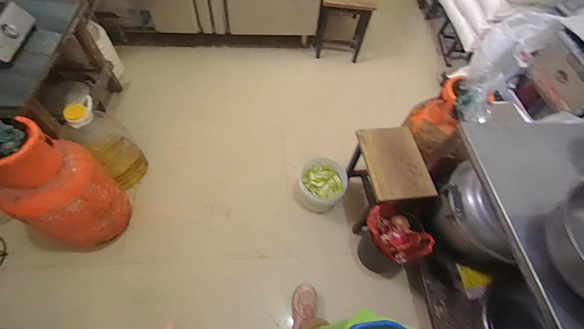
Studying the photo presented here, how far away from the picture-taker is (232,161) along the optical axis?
1.679 m

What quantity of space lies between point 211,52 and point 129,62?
605 millimetres

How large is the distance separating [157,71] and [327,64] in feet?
4.163

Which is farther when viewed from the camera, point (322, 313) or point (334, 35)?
point (334, 35)

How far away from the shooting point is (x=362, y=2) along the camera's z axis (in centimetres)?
189.1

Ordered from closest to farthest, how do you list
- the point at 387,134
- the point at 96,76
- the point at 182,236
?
the point at 387,134 < the point at 182,236 < the point at 96,76

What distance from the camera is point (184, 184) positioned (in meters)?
1.632

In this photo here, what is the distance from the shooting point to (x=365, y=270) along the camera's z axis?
147.4 centimetres

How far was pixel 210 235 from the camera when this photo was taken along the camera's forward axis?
1.539 metres

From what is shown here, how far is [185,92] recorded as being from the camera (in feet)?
6.726

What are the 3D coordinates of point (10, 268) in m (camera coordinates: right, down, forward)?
(-1.426, 0.527, 1.455)

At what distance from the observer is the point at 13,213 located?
100.9cm

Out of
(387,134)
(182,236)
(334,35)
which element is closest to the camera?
(387,134)

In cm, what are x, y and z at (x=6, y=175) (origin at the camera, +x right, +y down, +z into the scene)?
(-91.7, 3.7, 92.2)

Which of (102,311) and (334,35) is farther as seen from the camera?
(334,35)

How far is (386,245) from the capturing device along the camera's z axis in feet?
4.186

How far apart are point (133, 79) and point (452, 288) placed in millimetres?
2341

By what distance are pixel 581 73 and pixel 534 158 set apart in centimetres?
70.8

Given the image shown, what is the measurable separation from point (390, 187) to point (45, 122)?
160.1 centimetres

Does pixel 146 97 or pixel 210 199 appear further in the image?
pixel 146 97

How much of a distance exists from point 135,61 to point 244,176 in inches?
53.11

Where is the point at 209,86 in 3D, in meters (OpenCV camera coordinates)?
(-0.592, -0.558, 2.065)

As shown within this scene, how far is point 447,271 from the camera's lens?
51.86 inches
